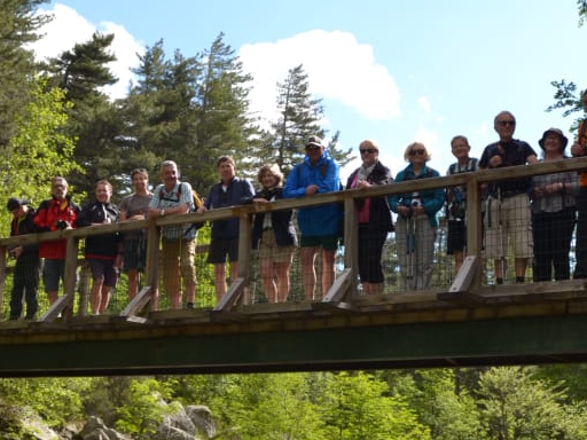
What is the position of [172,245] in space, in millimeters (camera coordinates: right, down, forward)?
(-1421, 304, 11532)

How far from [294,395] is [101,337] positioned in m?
18.8

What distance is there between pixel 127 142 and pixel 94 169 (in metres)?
2.58

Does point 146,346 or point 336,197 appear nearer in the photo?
point 336,197

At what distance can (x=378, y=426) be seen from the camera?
27.1 meters

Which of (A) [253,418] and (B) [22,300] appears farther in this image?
(A) [253,418]

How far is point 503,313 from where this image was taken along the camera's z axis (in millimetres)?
9187

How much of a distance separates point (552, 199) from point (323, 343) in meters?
2.96

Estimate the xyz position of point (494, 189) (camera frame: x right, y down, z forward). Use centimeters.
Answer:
(189, -28, 921)

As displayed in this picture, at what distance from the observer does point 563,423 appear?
109 feet

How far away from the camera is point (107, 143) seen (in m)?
44.3

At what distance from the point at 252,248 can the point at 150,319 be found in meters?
1.51

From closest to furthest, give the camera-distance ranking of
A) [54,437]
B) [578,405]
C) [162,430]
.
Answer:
1. [54,437]
2. [162,430]
3. [578,405]

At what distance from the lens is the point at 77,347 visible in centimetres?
1276

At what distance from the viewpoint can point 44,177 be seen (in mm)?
23644

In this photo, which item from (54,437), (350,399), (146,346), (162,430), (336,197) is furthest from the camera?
(350,399)

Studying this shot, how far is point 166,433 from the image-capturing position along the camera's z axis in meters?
23.2

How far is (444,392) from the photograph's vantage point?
125ft

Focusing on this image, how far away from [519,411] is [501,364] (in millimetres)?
24990

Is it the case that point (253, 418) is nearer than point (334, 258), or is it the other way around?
point (334, 258)

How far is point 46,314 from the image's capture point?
12.2 metres

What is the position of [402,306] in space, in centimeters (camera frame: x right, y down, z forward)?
(108, 86, 970)

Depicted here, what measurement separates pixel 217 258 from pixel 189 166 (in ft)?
118
